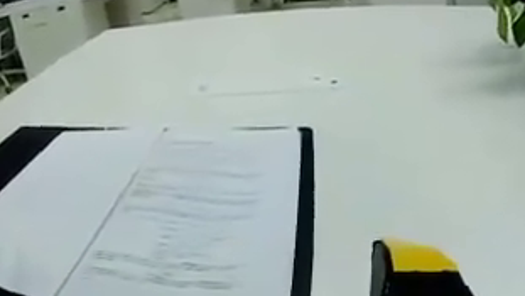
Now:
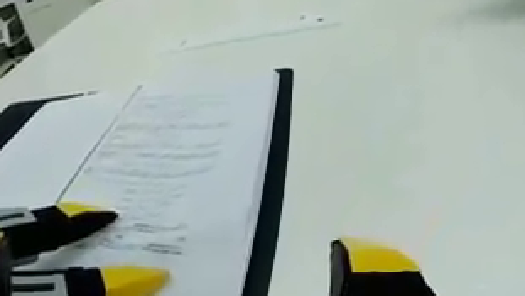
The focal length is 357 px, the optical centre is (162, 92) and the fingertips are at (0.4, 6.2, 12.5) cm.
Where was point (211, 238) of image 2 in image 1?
[255, 277]
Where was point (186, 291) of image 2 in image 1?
out of view
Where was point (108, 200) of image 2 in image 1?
[150, 237]
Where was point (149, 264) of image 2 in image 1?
out of view
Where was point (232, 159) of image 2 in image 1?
[267, 208]
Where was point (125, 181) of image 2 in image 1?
[165, 220]
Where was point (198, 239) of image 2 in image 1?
[243, 278]
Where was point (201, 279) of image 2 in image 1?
out of view
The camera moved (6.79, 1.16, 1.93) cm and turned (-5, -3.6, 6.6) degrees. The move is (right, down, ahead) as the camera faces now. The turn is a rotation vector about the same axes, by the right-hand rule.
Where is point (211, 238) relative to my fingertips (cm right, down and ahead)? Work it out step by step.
Same point in image 1: (255, 277)
Lens distortion: too large to triangulate
Estimated depth ≈ 22.5 cm
Right of the camera ≈ 3.3 cm
Down from the camera ≈ 9.8 cm
From the fingertips = (right, down, depth) - fingertips = (3.3, 9.8, 22.5) - (0.4, 6.2, 12.5) = (2.9, 3.6, 10.0) cm
Is that point where the fingertips would close? no
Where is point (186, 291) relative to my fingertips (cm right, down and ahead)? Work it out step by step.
Same point in image 1: out of view, so can't triangulate
Estimated depth ≈ 19.4 cm
Right of the camera ≈ 1.5 cm
Down from the camera ≈ 12.2 cm
From the fingertips = (right, down, depth) - fingertips = (1.5, 12.2, 19.4) - (0.4, 6.2, 12.5) = (1.1, 6.0, 6.9) cm
Is that point where the fingertips would close? no
